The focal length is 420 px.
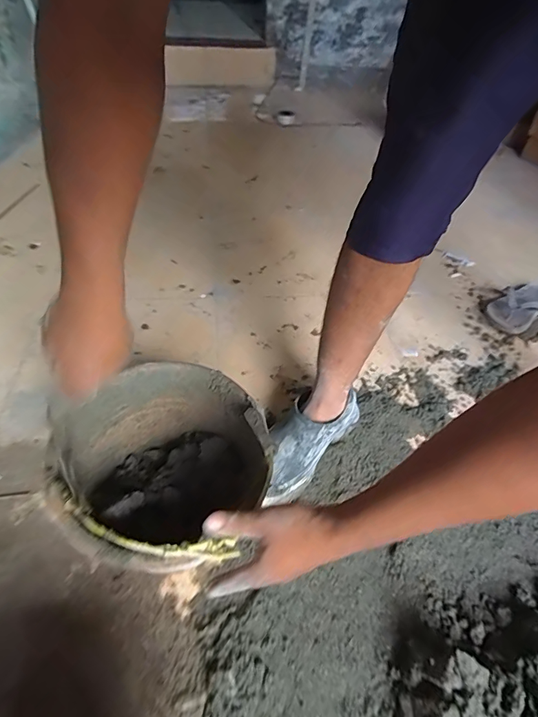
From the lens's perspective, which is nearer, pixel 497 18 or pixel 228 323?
pixel 497 18

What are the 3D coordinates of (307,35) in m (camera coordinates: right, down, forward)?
(0.216, -1.803, 2.363)

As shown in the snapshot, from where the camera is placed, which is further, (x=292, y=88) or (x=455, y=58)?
(x=292, y=88)

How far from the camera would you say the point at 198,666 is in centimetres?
53.1

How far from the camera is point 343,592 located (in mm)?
594

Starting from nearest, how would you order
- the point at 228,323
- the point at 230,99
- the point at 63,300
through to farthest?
the point at 63,300
the point at 228,323
the point at 230,99

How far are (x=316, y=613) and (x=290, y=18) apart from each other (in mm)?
2781

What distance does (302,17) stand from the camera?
7.564 feet

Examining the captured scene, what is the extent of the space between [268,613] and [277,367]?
46.7 centimetres

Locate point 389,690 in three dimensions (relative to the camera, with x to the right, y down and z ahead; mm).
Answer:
(146, 405, 518)

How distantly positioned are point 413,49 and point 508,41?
104 millimetres

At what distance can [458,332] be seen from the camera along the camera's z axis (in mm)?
1035

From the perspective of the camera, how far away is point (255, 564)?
1.245 feet

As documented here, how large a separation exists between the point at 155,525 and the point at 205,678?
0.19 m

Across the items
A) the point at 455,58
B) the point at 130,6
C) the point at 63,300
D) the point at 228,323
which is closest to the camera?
the point at 130,6

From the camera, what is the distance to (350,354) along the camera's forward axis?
2.132 ft

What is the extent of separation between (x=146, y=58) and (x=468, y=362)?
0.87m

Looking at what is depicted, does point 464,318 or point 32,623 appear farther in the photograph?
point 464,318

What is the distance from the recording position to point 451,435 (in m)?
0.32

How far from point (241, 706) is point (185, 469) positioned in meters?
0.29

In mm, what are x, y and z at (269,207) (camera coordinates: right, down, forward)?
(0, -512, 1430)

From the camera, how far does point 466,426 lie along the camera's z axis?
309mm

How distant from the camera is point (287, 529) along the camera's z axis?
1.201 feet
